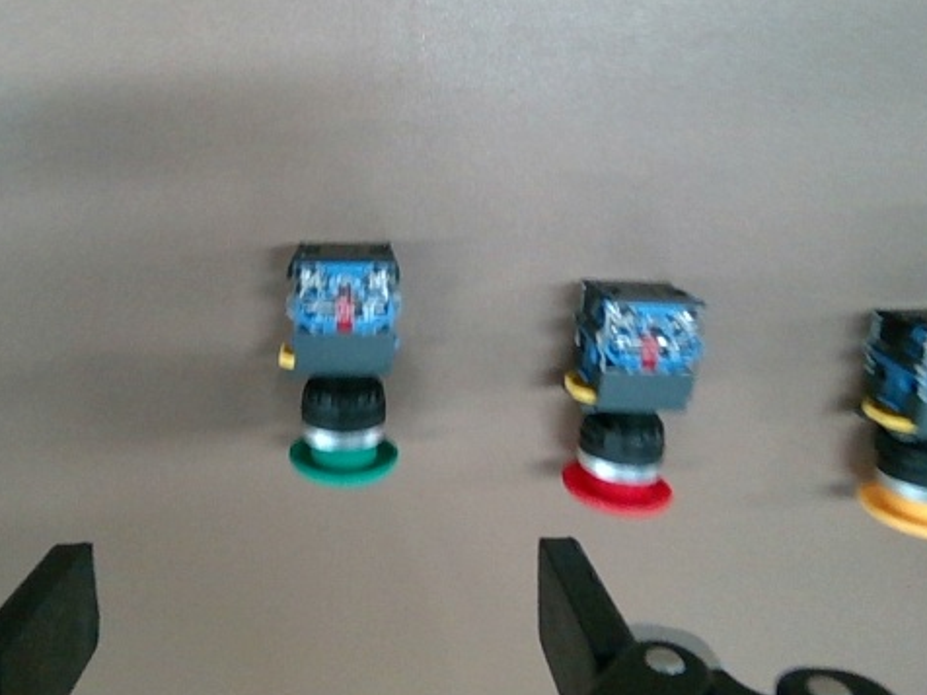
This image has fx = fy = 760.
how much do i slide the jaws over and up or down so they're lined up on the red-capped button @ <624, 394>
(A) left: 10 centimeters, then up: 1 centimeter
(B) right: 10 centimeters, then up: 1 centimeter
B
Determine the displacement, expressed in the gripper frame, that brings the fingertips to the green-capped button @ <345, 374>. Roughly is fine.
right: 0 centimeters, then up: 2 centimeters, then forward: 9 centimeters
How far forward along the gripper's pointing direction does the red-capped button @ <624, 394> sit relative to the gripper's fingertips?
(A) 14 centimeters
(B) 9 centimeters
B
